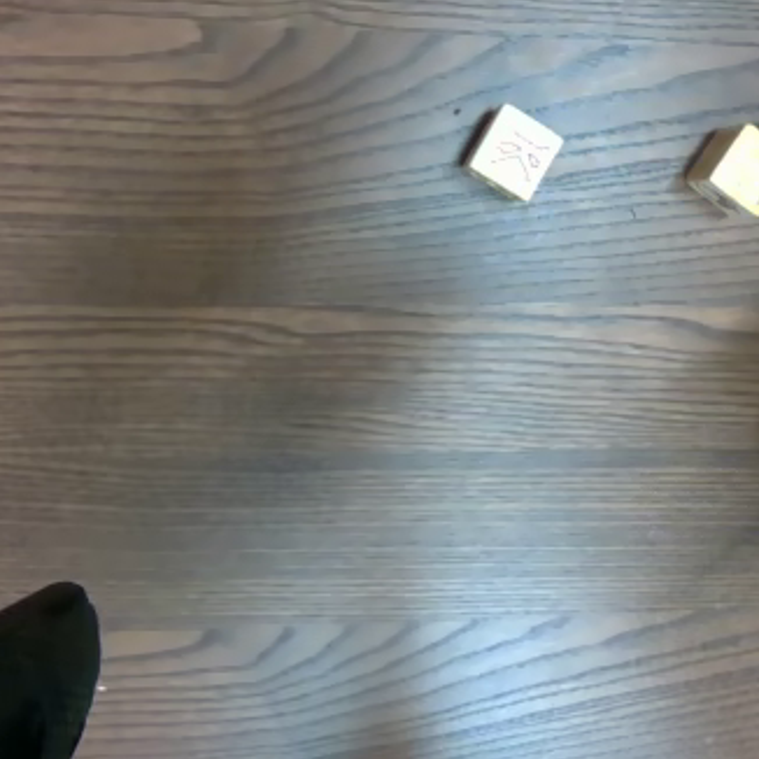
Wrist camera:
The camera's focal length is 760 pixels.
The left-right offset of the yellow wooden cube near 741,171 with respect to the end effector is 11 centimetres to the right.
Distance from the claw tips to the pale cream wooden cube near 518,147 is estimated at 25 centimetres.
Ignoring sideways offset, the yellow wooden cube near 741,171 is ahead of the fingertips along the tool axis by 26 centimetres.
